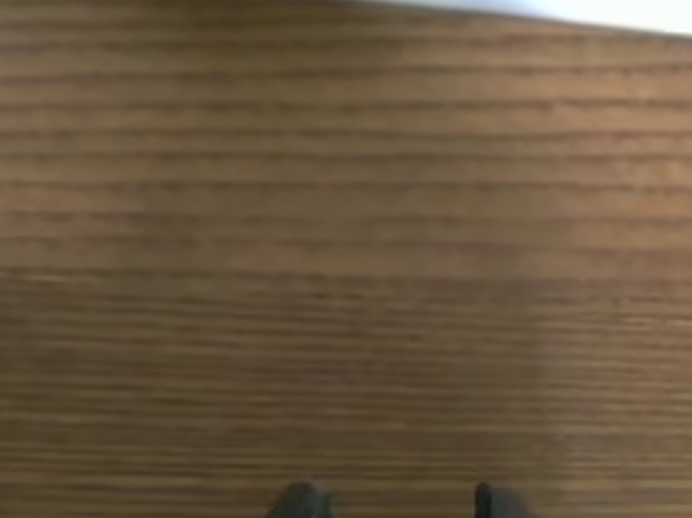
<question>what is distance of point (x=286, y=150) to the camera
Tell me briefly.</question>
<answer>The distance from the camera to point (x=286, y=150) is 237 millimetres.</answer>
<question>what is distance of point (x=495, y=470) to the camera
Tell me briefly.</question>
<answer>The distance from the camera to point (x=495, y=470) is 215 millimetres.</answer>
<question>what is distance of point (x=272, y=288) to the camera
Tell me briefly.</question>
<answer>The distance from the camera to point (x=272, y=288) is 225 millimetres.</answer>
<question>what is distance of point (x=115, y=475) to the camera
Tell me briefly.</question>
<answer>The distance from the camera to point (x=115, y=475) is 208 millimetres.</answer>
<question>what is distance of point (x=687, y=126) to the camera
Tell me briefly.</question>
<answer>The distance from the camera to point (x=687, y=126) is 248 millimetres.</answer>
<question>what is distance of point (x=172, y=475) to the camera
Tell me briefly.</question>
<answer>The distance from the camera to point (x=172, y=475) is 209 millimetres.</answer>
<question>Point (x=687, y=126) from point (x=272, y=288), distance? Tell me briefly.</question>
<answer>In the real scene, point (x=687, y=126) and point (x=272, y=288) are separated by 126 millimetres, point to point.</answer>
